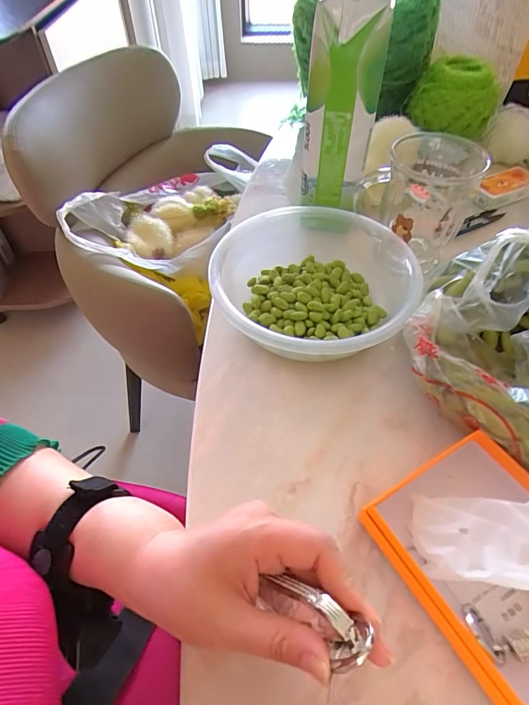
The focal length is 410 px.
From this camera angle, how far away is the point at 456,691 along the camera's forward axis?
24.3cm

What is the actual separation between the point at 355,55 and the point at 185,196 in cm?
47.2

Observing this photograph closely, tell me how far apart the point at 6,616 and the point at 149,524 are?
8.2 cm

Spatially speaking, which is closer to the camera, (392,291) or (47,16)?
(392,291)

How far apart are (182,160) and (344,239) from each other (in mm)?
517

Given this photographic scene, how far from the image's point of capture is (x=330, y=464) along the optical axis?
0.33 meters

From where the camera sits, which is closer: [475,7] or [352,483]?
[352,483]

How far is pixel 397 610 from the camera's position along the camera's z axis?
26.8 centimetres

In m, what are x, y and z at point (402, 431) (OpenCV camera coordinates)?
(0.115, 0.066, 0.347)

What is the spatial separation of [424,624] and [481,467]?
0.390 feet

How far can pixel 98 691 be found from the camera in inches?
11.34

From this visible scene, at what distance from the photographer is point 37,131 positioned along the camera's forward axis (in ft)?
2.55

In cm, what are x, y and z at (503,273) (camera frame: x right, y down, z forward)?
(20.2, -6.7, 35.0)

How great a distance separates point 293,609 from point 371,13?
0.44m

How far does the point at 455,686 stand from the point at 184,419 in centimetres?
97.5

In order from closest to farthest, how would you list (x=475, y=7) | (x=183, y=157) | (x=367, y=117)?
(x=367, y=117)
(x=475, y=7)
(x=183, y=157)

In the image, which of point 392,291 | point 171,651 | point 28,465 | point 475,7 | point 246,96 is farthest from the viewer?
point 246,96

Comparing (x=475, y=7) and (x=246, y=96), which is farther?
(x=246, y=96)

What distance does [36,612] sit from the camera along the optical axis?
0.22 m

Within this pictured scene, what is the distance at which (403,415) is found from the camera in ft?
1.17

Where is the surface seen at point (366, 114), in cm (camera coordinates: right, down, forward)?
(9.9, -23.2, 40.3)

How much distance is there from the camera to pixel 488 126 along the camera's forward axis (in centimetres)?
58.3

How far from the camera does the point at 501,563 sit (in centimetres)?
25.5
